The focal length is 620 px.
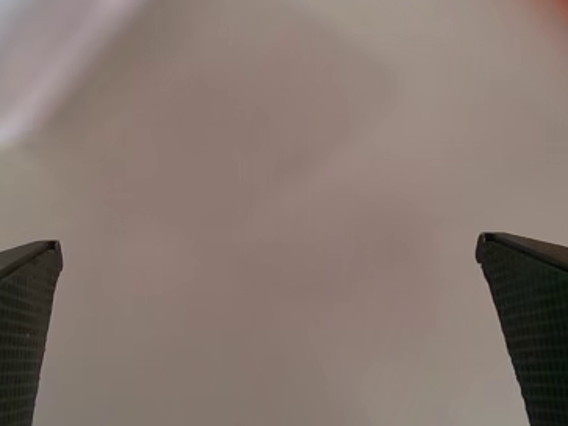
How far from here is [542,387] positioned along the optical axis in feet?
0.286

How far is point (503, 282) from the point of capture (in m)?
0.098

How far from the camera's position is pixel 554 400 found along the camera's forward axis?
84 mm

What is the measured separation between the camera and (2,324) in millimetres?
73

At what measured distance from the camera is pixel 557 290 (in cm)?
8.3

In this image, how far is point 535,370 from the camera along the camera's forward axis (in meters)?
0.089

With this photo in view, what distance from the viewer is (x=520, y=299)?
93 mm

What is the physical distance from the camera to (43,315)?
91 millimetres
